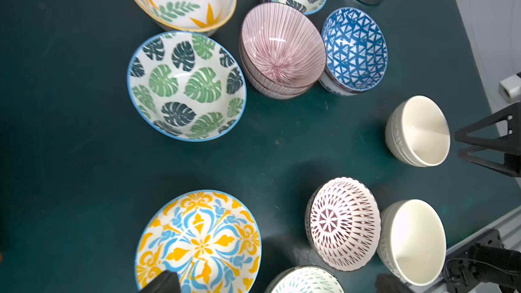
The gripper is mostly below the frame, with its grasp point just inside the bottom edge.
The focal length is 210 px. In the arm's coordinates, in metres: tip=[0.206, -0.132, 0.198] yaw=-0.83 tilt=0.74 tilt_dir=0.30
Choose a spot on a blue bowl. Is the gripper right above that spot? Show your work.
Blue bowl: pixel (353, 37)
Spot straight below the gripper: (227, 237)
Error right in the image: about 0.187 m
Error up in the image: about 0.287 m
Image right, in the arm's axes = (cos(yaw), sin(yaw)) = (cos(-0.83), sin(-0.83)) = (0.675, -0.738)
Image up, in the arm's axes = (-sin(yaw), cos(yaw)) = (0.738, 0.675)
Move = error right * image right + error up * image up = 0.187 * (0.675, -0.738) + 0.287 * (0.738, 0.675) = (0.338, 0.056) m
Goal = tip + move = (0.206, -0.132) + (0.338, 0.056) = (0.544, -0.076) m
Distance to move = sqrt(0.338^2 + 0.056^2) = 0.343 m
Lined up (within 0.02 m)? 0.343 >= 0.02, so no
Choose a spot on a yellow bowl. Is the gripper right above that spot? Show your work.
Yellow bowl: pixel (197, 10)
Spot straight below the gripper: (227, 237)
Error right in the image: about -0.050 m
Error up in the image: about 0.287 m
Image right, in the arm's axes = (cos(yaw), sin(yaw)) = (cos(-0.83), sin(-0.83)) = (0.675, -0.738)
Image up, in the arm's axes = (-sin(yaw), cos(yaw)) = (0.738, 0.675)
Move = error right * image right + error up * image up = -0.050 * (0.675, -0.738) + 0.287 * (0.738, 0.675) = (0.178, 0.231) m
Goal = tip + move = (0.206, -0.132) + (0.178, 0.231) = (0.384, 0.099) m
Distance to move = sqrt(0.178^2 + 0.231^2) = 0.292 m
Lined up (within 0.02 m)? 0.292 >= 0.02, so no
